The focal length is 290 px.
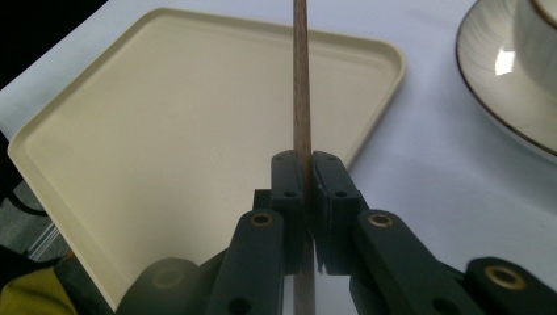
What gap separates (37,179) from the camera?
29.3 centimetres

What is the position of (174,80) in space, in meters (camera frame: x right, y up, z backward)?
(-0.115, 0.084, -0.314)

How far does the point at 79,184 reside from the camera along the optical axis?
0.28 m

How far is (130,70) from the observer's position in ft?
1.18

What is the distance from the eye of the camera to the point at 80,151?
1.002 ft

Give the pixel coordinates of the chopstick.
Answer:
(301, 79)

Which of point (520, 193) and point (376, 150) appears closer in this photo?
point (520, 193)

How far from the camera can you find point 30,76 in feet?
1.54

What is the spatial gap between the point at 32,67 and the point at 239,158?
1.623ft

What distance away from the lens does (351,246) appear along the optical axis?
0.08m

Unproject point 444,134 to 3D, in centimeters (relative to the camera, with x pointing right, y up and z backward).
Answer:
(10.8, 1.5, -18.5)

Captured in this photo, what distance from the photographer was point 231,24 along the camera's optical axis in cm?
32.6

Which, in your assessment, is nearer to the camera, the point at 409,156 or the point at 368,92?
the point at 409,156

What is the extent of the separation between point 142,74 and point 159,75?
0.03 metres

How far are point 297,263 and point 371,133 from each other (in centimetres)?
14.6

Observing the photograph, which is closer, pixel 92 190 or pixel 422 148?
pixel 422 148

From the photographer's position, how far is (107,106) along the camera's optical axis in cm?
33.5

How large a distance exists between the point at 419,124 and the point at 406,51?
0.240 feet
